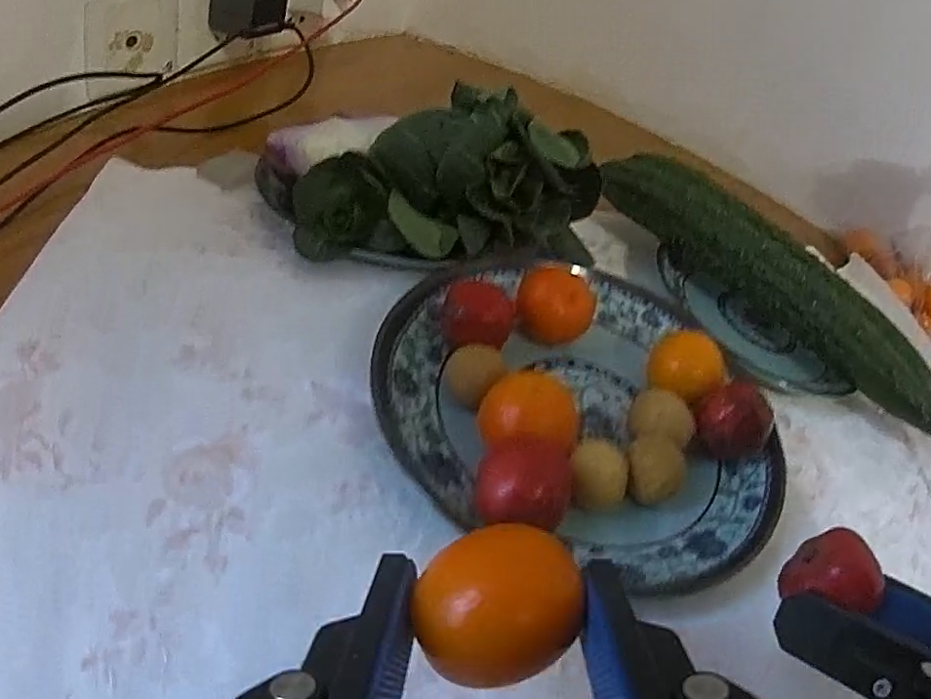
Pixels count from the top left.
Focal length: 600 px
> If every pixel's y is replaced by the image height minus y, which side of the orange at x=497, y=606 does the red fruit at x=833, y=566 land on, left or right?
right
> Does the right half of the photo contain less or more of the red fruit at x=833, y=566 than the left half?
more
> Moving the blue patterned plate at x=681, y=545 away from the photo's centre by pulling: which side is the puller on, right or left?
right
